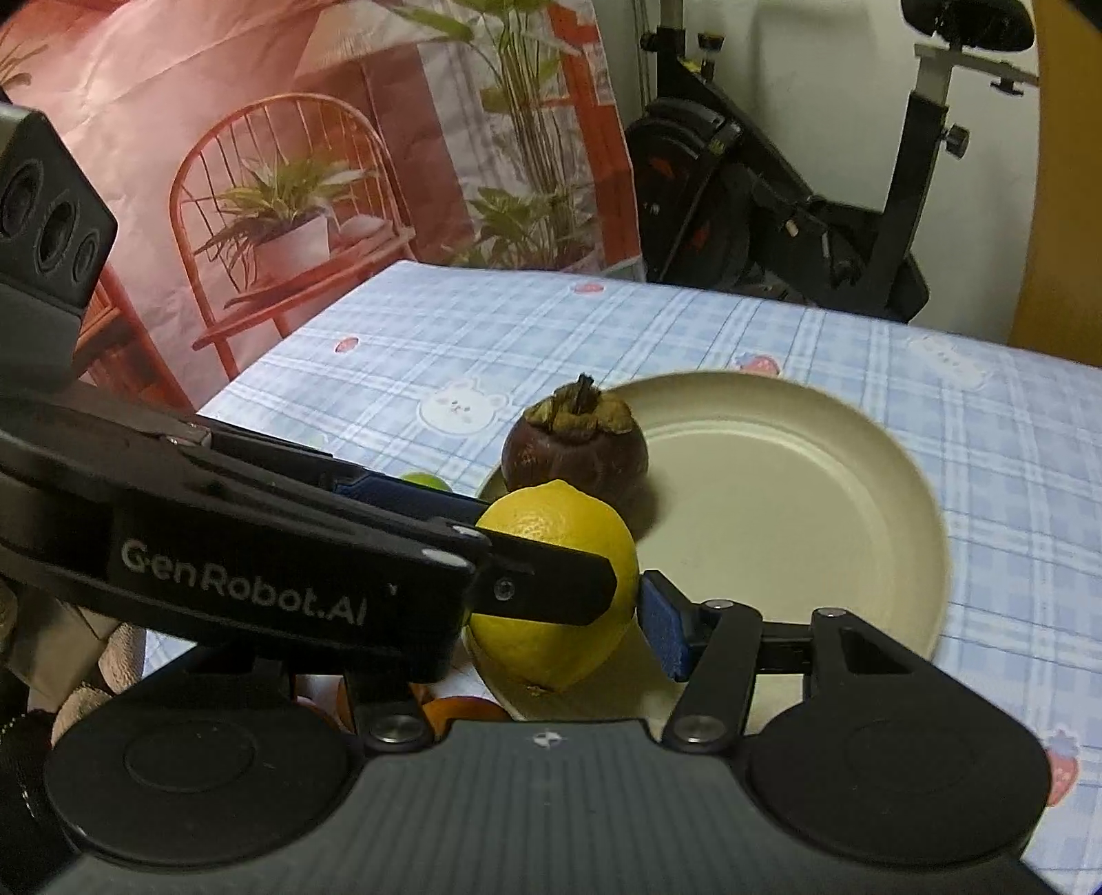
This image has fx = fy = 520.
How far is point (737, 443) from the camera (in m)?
0.232
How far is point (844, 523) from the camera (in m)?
0.186
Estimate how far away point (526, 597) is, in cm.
12.0
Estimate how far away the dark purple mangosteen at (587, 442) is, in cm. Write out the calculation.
True size ≈ 5.6 cm
Edges: (514, 424), (648, 458)
Size in the image = sqrt((648 - 514)^2 + (458 - 424)^2) = 138 px
Distance = focal length * true size / size in the image = 520 * 5.6 / 138 = 21.1 cm
